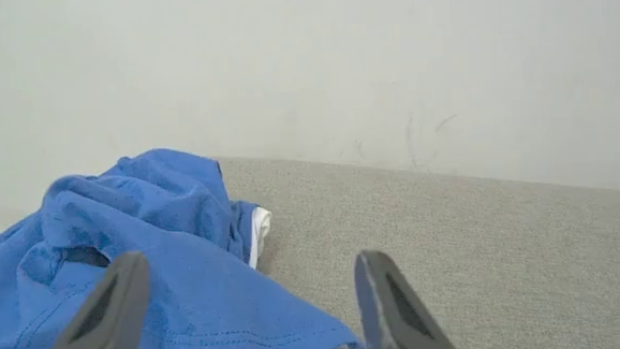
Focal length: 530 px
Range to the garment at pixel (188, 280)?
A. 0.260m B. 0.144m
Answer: A. 0.260m
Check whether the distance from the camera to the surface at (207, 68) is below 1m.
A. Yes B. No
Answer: A. Yes
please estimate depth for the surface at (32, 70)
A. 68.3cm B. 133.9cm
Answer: A. 68.3cm
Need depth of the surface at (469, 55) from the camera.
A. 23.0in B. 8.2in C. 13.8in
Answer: A. 23.0in
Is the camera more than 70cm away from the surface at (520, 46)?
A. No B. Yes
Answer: A. No
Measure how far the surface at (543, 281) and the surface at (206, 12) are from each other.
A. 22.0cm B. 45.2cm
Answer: B. 45.2cm
